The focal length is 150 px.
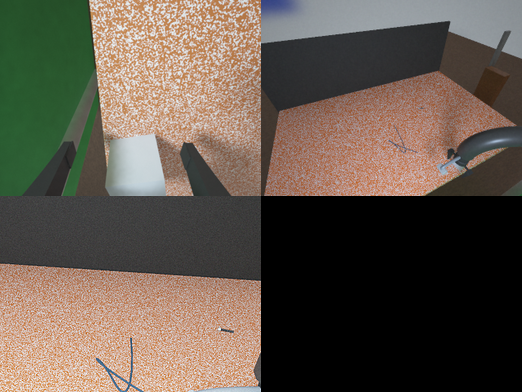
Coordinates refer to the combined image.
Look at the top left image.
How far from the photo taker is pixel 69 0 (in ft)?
1.93

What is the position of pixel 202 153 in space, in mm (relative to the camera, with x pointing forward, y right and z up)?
(194, 95, -73)

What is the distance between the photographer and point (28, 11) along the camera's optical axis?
341mm

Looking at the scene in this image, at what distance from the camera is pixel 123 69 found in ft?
0.41

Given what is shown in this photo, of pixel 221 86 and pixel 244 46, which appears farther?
pixel 221 86

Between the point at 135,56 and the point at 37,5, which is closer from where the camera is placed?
the point at 135,56

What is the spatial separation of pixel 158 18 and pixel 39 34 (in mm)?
395

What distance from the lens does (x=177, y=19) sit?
0.349 feet

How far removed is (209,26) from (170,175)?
204mm

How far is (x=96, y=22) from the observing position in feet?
0.35

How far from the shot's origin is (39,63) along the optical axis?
38.5cm

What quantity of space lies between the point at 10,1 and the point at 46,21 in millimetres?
136

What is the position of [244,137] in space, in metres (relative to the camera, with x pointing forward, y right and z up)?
(0.178, 0.139, -0.048)

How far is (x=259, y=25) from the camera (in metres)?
0.11

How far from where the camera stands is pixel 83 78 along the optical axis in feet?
2.62

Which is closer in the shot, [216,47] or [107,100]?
[216,47]

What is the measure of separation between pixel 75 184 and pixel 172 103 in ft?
2.40
